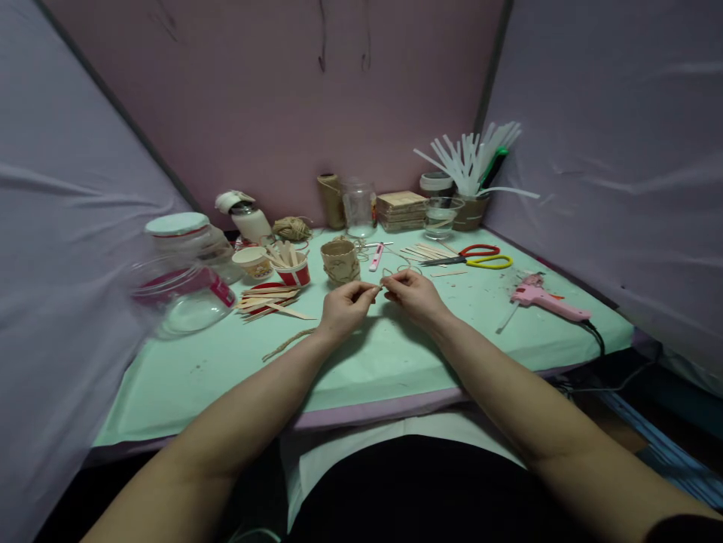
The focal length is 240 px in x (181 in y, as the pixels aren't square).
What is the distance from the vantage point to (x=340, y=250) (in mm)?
466

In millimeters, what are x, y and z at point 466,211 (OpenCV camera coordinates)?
(274, -209, 619)

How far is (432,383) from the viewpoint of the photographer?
0.33 metres

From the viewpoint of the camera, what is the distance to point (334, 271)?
0.45 metres

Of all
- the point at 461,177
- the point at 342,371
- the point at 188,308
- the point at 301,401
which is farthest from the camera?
the point at 461,177

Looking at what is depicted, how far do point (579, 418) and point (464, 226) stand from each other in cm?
54.4

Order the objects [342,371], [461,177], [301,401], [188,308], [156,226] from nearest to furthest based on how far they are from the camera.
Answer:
[301,401] < [342,371] < [156,226] < [188,308] < [461,177]

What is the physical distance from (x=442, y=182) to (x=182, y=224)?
60.5 centimetres

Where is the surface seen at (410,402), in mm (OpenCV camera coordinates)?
(64, 227, 312)

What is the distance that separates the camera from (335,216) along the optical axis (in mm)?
687

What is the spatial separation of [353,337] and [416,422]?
0.17m

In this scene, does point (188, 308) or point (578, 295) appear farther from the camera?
point (188, 308)

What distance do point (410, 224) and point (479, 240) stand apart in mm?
192

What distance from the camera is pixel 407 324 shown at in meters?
0.40

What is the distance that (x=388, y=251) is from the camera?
0.59 m

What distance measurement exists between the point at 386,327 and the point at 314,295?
0.560 ft

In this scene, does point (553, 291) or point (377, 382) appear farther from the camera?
point (553, 291)

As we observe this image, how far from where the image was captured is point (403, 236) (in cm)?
65.6

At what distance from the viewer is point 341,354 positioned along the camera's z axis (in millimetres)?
358

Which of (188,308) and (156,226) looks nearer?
(156,226)

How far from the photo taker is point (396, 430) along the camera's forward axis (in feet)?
1.00

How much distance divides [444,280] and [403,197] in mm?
332

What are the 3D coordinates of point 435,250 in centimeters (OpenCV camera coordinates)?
(18.1, -7.0, 58.1)
